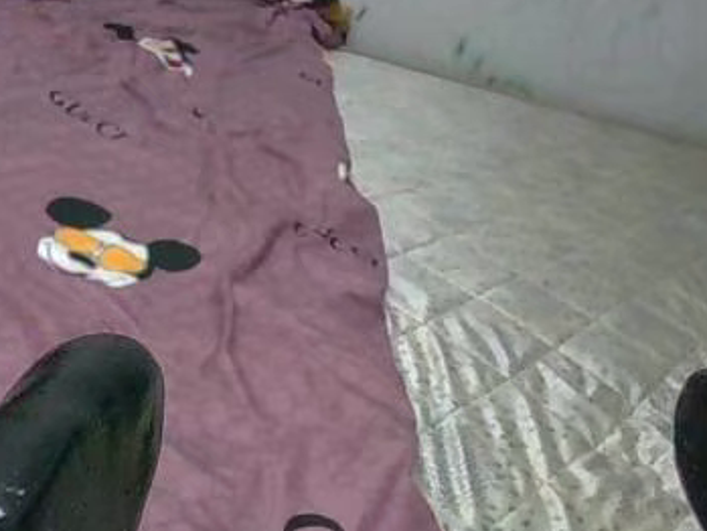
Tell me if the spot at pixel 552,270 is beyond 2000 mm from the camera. no
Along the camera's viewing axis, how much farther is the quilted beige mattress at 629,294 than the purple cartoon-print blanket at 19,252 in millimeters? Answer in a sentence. The quilted beige mattress at 629,294 is farther by 288 mm.
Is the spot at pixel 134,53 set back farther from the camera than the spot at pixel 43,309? yes
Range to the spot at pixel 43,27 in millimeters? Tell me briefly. Estimated at 1053 mm.
